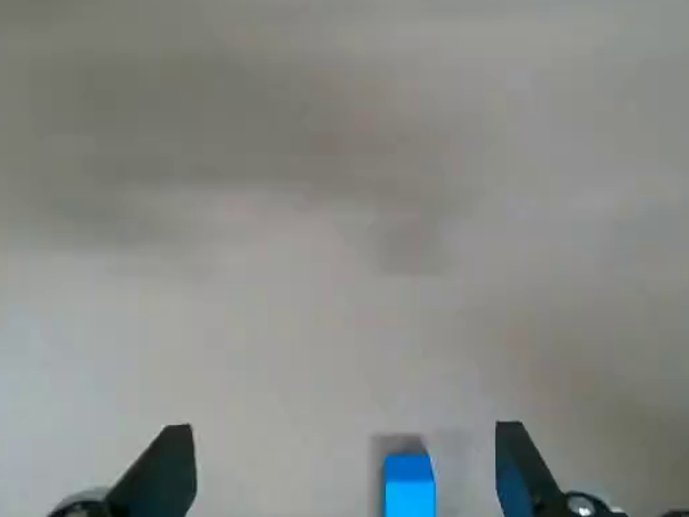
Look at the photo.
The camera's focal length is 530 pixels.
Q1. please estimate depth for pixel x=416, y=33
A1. Around 19.5cm.

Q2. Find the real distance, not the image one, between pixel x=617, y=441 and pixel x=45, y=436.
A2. Around 24.8cm.

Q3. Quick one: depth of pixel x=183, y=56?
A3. Around 20.0cm.

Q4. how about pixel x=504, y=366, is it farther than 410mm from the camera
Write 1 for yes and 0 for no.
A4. 0

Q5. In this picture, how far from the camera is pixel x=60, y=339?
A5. Around 22.4cm.

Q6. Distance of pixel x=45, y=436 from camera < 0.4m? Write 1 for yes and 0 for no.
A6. 1

